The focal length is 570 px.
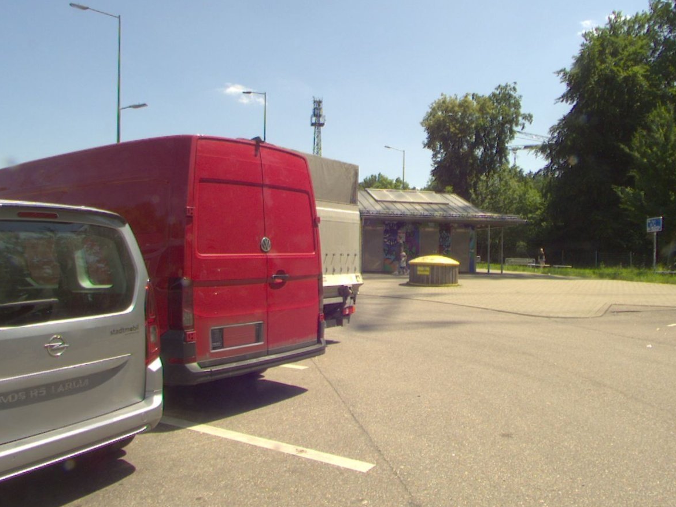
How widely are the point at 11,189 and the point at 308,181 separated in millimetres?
3760

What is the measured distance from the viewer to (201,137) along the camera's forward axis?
5.12m

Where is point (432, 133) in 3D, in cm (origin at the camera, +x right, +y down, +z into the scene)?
(1070, -1303, 6335)

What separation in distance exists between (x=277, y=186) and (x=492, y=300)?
12263mm

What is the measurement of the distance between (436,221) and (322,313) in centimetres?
2267

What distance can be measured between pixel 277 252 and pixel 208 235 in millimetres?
828

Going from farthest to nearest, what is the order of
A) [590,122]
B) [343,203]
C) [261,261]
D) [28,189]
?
1. [590,122]
2. [343,203]
3. [28,189]
4. [261,261]

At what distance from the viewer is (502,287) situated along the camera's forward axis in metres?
20.8

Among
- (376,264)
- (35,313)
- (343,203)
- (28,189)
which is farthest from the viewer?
(376,264)

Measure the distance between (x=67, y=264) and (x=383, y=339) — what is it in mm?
6214

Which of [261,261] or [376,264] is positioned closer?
[261,261]

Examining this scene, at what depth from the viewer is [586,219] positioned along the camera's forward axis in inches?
2072

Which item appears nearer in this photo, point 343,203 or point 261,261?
point 261,261

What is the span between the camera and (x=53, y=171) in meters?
6.46

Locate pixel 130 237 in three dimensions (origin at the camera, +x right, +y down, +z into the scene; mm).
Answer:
(-1438, -106, 4008)

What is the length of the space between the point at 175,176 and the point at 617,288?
63.7 ft

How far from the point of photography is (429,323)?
11.9 meters

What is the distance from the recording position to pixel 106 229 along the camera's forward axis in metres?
3.92

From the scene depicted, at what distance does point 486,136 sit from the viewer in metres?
62.4

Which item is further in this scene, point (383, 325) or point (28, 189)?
point (383, 325)

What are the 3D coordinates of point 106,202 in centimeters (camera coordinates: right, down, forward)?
(-227, -48, 569)

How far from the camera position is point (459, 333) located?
10.4 m

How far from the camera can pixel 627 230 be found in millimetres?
47682
